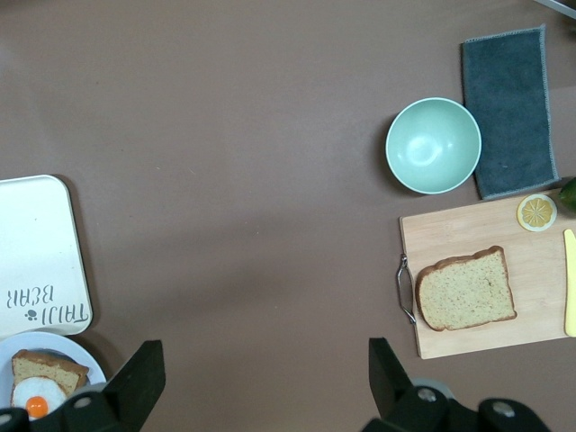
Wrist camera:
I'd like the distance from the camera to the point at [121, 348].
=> 58.6cm
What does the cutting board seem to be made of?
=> Light-coloured wood
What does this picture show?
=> A brownish-grey tabletop seen from above, with a pale green bowl, a dark blue-grey cloth, a cutting board with bread and a cut lemon, a white tray, and a plate of bread and a fried egg, with black gripper fingers at the bottom edge.
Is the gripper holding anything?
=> No, the gripper's fingers are apart with nothing held between them.
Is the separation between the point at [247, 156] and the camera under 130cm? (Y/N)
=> Y
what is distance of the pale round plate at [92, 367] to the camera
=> 55.7cm
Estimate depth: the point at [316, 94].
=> 53.5cm
